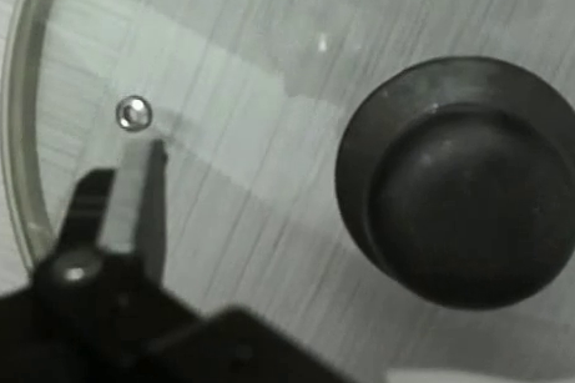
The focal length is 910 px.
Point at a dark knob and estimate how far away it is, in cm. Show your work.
Pixel: (463, 176)
Edge pixels: (410, 288), (520, 67)
Size in the image = √((520 − 410)² + (288 − 67)²) = 247 px
Physical size ≈ 5.9 cm
Distance = focal length × physical size / size in the image = 910 × 5.9 / 247 = 21.7 cm
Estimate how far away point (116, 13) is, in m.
0.262
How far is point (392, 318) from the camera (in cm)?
27.1
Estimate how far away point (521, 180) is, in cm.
20.6
